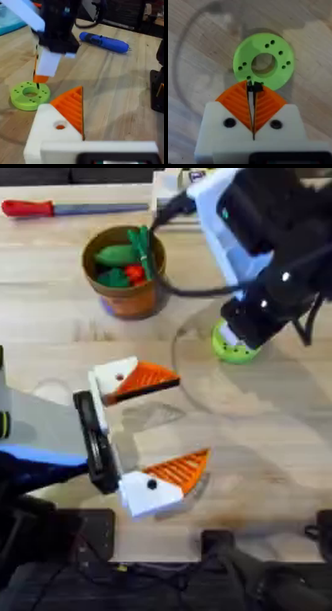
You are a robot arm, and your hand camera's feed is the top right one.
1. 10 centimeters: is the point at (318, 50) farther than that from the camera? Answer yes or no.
yes
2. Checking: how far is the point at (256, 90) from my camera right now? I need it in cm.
roughly 18.3 centimeters
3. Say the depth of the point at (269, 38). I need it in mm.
roughly 219 millimeters
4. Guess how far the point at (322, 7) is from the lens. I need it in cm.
roughly 22.6 centimeters
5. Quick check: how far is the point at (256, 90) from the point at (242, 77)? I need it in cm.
roughly 6.0 centimeters
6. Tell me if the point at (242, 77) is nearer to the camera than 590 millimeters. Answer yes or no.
yes
